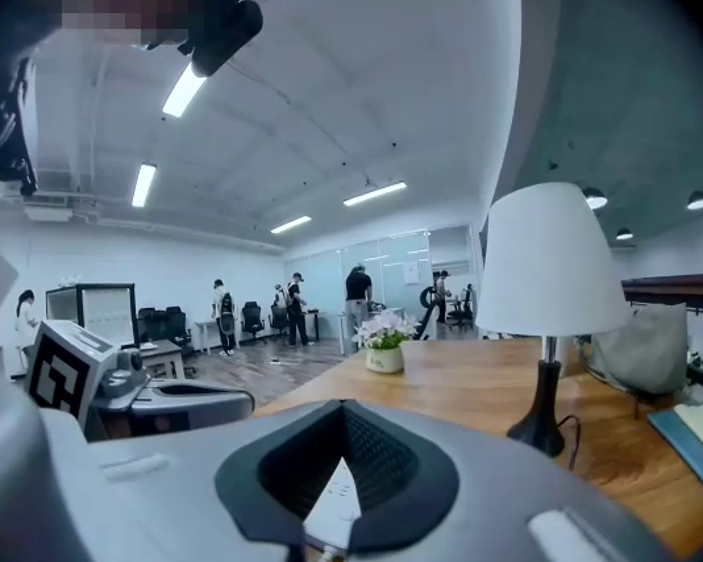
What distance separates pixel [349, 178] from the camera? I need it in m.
approx. 4.158 metres

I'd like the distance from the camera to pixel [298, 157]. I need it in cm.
approx. 337.1 centimetres

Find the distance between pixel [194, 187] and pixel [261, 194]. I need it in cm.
approx. 151.3 centimetres

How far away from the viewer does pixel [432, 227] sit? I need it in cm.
approx. 403.2 centimetres

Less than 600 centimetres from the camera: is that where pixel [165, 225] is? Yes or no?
yes

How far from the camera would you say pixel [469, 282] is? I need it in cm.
approx. 423.7 centimetres

